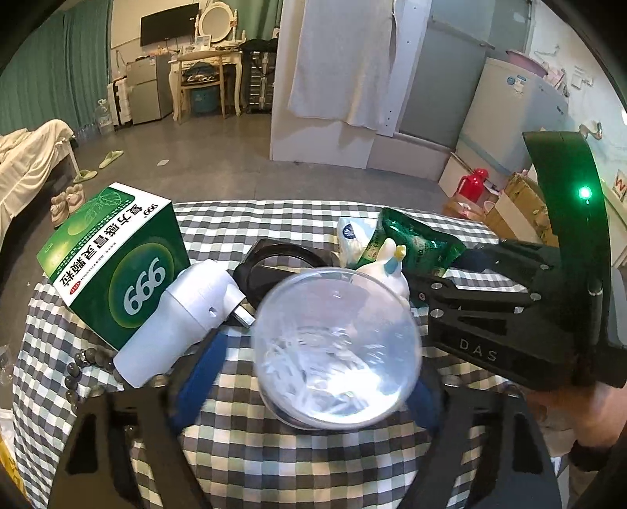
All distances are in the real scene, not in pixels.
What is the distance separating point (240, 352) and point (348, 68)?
1307 millimetres

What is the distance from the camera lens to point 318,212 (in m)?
0.24

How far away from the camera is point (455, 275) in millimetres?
204

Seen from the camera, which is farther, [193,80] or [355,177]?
[193,80]

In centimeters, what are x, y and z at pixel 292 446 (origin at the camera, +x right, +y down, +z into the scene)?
(-0.7, 10.5, 11.5)

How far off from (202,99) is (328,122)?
5.429ft

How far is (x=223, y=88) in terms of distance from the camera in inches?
64.77

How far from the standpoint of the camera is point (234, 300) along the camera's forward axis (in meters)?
0.14

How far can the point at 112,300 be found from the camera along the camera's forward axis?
104mm

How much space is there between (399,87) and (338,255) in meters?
1.38

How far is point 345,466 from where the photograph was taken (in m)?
0.11

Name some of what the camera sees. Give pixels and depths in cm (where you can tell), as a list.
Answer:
- black container (282, 262)
- worktop (274, 450): 11.2 cm
- green box (118, 266): 10.3 cm
- clear round tub (337, 352)

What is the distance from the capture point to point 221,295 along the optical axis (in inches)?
5.53

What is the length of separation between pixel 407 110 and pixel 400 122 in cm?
9.5

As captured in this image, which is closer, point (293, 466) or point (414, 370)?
point (414, 370)

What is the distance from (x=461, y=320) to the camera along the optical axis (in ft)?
0.31

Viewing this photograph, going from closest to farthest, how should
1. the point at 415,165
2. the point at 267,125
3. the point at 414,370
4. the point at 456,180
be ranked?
1. the point at 414,370
2. the point at 456,180
3. the point at 415,165
4. the point at 267,125

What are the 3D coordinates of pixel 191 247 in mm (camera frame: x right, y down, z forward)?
(-100, -19, 199)
